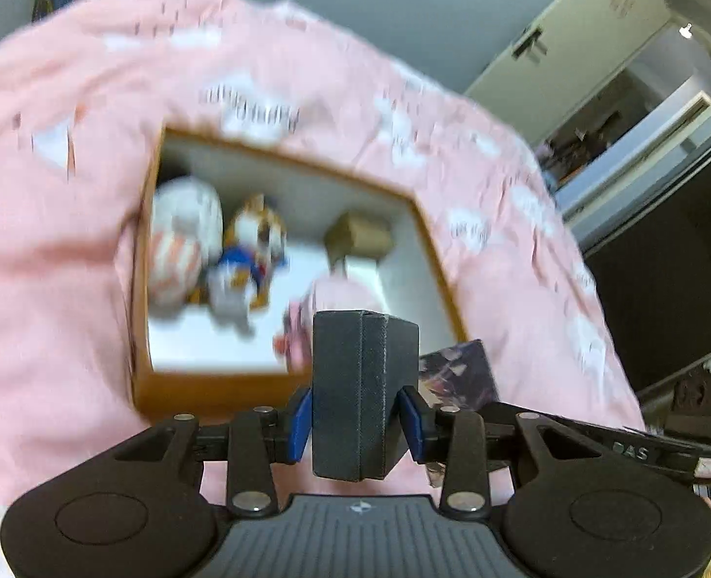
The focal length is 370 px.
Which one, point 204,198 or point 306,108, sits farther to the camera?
point 306,108

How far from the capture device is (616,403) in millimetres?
482

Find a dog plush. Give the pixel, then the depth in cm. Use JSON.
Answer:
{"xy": [251, 254], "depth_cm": 33.1}

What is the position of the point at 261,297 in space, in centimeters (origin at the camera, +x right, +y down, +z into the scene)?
(-8.6, 0.7, 32.8)

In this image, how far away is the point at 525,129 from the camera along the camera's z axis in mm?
2209

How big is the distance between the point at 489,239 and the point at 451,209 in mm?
99

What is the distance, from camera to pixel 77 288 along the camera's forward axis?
212 mm

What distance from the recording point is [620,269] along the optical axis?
1.687 metres

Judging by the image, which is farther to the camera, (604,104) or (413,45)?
(604,104)

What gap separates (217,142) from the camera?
0.950ft

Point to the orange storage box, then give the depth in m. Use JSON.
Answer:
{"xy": [211, 389], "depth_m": 0.206}

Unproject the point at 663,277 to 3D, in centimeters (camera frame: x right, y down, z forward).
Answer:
(164.2, -8.9, 142.9)

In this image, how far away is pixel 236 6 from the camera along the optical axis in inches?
25.51

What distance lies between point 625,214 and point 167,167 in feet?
7.552

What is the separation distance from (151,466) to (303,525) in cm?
3.6

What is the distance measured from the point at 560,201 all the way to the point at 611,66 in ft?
5.271

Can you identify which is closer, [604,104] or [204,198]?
[204,198]

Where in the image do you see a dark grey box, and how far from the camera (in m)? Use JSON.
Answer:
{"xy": [361, 391], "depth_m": 0.127}

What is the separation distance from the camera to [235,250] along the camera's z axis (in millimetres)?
323

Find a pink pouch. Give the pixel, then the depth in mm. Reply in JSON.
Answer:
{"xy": [344, 294], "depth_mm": 362}

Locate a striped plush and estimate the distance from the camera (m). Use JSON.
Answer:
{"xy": [182, 250], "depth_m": 0.273}

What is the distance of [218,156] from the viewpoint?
11.90 inches

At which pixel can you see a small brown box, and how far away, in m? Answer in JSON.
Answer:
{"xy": [361, 235], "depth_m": 0.423}
